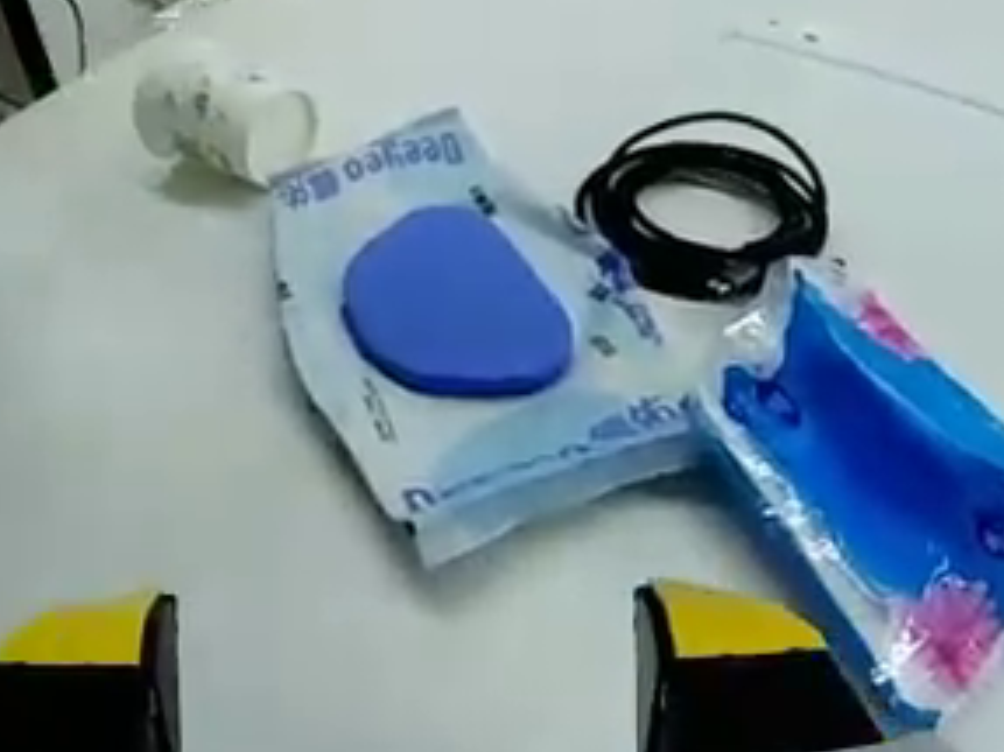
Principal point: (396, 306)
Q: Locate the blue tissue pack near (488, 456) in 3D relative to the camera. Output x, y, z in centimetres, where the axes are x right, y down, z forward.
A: (2.6, 5.2, 22.1)
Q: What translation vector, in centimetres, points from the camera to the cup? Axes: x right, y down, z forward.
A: (-9.0, -8.4, 34.8)
